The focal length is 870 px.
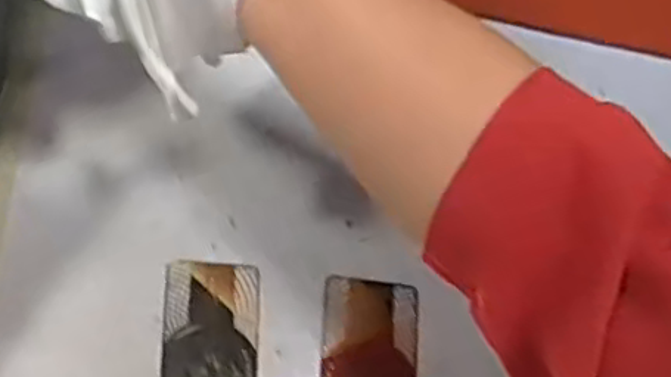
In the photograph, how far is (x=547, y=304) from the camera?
32.6cm

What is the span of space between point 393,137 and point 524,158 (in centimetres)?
5.0

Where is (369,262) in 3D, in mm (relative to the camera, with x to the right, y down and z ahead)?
(17, 40, 474)

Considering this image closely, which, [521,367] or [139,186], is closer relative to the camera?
[521,367]

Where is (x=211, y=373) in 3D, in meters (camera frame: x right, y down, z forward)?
(-0.061, 0.093, 0.427)

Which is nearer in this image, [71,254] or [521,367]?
[521,367]

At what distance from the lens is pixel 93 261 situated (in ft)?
1.44

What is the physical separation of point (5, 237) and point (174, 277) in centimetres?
9.2

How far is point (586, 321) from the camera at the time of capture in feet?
1.04

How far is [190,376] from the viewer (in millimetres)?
423

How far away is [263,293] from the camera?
1.492 ft

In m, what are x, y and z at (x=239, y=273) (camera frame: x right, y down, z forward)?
(-0.051, 0.045, 0.457)

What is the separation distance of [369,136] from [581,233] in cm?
8.4

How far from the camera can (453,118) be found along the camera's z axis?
1.106 ft

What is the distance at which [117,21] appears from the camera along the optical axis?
1.093 feet

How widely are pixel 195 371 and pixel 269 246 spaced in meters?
0.08

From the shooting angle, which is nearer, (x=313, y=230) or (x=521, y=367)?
(x=521, y=367)

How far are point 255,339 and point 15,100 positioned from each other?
7.42 inches

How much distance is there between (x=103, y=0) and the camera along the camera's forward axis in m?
0.32

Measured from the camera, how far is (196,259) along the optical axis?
1.483 ft

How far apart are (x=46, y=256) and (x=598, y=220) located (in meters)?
0.27
